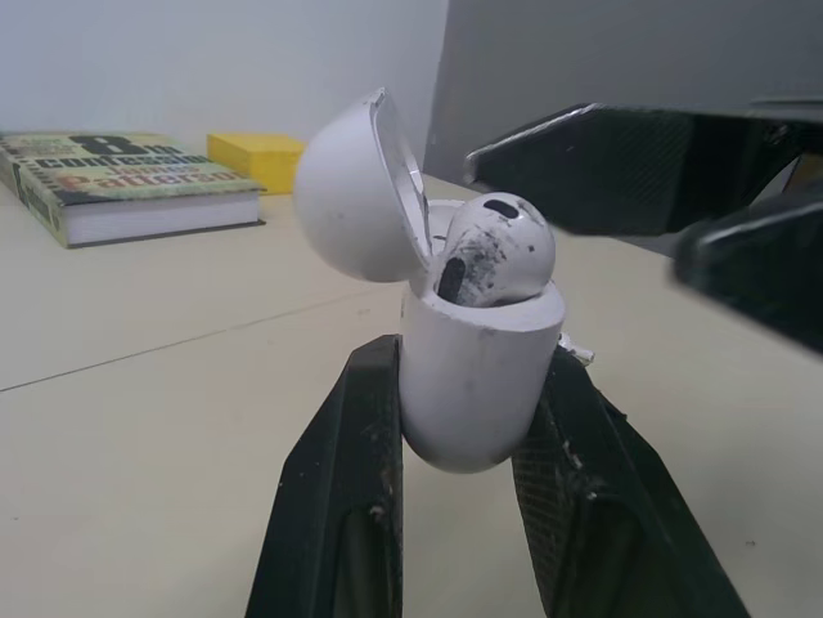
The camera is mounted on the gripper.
Query: From the camera's spot, on which side of the earbud located at (495, 263) should I tell someone to look for the lid, left or right?
Result: left
Query: Were the earbud located at (495, 263) swapped with the lid, would the earbud located at (495, 263) move toward the left side of the frame?
Result: yes
